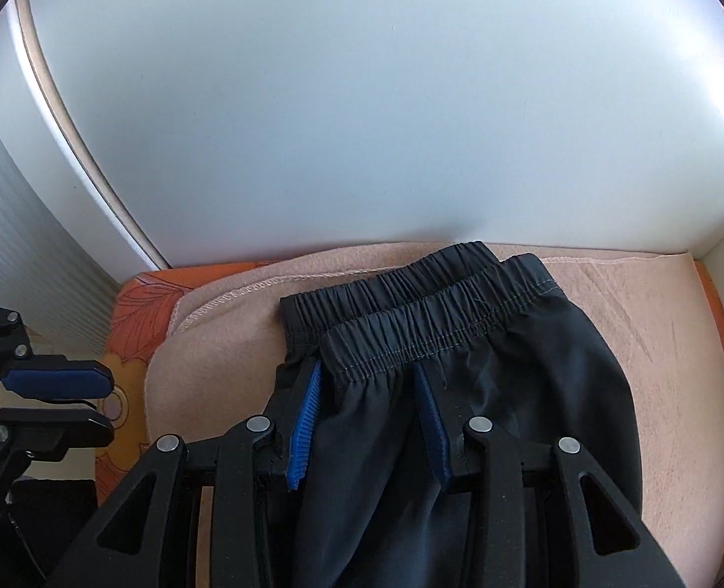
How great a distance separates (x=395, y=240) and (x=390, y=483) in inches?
4.07

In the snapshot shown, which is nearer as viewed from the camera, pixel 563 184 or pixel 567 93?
pixel 567 93

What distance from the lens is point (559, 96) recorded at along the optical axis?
7.3cm

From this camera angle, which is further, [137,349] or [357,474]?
[137,349]

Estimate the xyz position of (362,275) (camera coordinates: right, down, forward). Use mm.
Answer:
(0, -8, 136)

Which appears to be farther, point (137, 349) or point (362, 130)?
point (137, 349)

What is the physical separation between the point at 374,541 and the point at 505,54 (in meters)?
0.155

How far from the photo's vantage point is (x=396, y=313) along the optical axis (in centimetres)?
10.9

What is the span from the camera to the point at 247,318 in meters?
0.121

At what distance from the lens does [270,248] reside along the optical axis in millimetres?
140

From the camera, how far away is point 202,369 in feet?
0.359

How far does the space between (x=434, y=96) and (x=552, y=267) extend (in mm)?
119

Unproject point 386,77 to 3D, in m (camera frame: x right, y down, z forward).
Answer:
(0.007, -0.063, 0.073)

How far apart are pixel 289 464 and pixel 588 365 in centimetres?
11.0

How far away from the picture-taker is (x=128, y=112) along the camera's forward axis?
66 millimetres

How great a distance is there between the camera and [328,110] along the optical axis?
3.25 inches

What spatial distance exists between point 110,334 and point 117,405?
0.127ft

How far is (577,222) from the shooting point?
0.440 feet

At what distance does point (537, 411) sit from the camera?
94mm

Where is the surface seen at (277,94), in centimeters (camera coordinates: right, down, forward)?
(-2.5, -5.9, 7.5)

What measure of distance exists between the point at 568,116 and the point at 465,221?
0.225 ft
